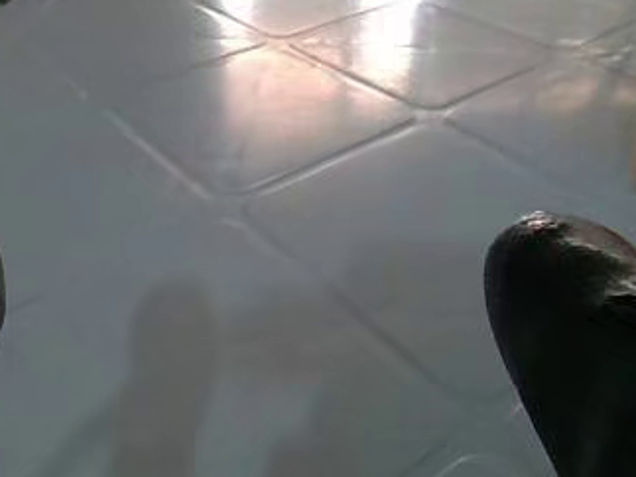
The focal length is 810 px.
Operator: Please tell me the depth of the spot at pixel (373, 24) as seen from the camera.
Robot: Roughly 436 millimetres from the viewpoint.
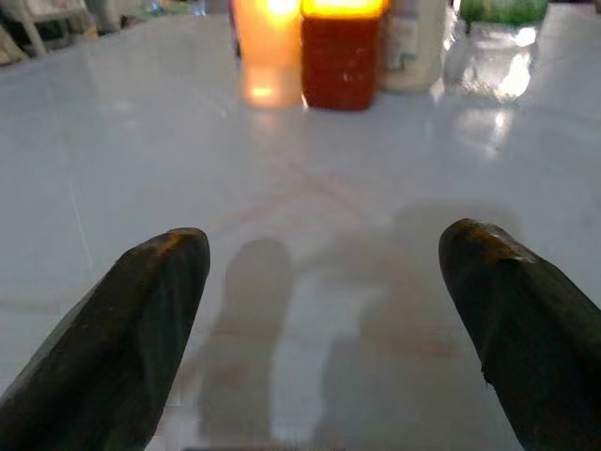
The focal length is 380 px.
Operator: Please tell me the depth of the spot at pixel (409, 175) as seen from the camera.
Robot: Roughly 194 millimetres from the viewpoint.
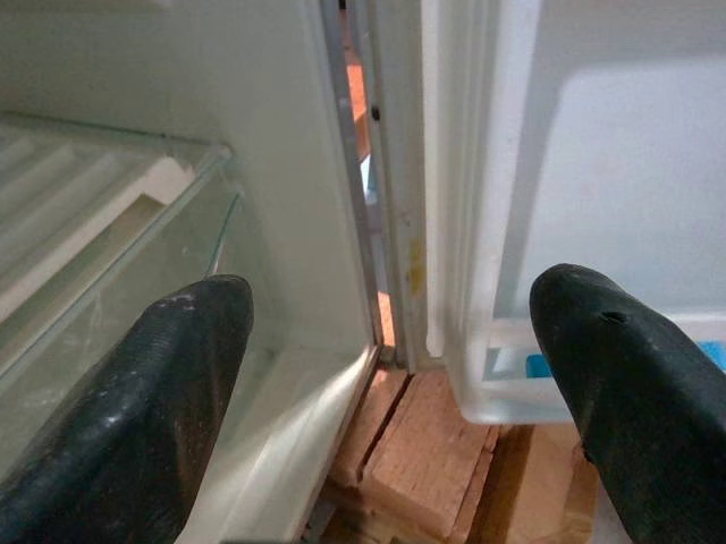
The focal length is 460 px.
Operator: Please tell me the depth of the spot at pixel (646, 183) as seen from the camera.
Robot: Roughly 264 millimetres from the viewpoint.
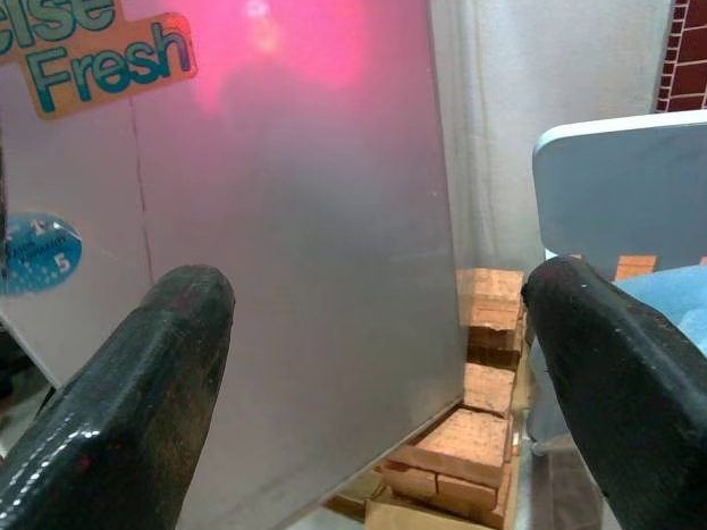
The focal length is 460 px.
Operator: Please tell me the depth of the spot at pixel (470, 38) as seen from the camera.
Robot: Roughly 785 millimetres from the viewpoint.
